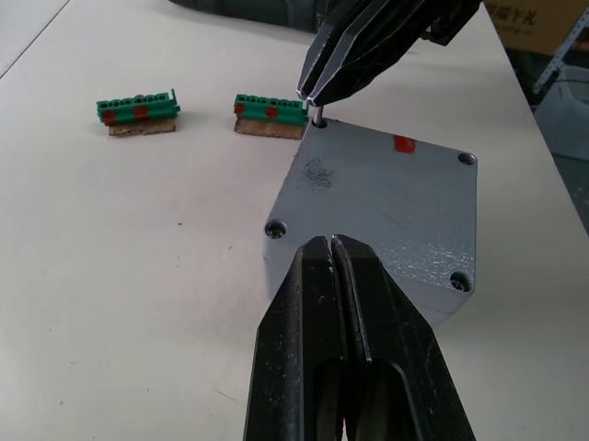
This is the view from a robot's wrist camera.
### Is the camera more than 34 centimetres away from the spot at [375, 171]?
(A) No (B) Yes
A

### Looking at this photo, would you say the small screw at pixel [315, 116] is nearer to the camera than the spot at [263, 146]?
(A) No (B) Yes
B

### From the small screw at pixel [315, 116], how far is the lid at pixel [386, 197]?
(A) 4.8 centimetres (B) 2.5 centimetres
A

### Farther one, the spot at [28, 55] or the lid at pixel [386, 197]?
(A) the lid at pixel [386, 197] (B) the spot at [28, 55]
B

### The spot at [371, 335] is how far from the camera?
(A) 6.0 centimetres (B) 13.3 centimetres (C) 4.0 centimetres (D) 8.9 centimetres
A

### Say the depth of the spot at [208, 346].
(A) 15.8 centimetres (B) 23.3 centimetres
A

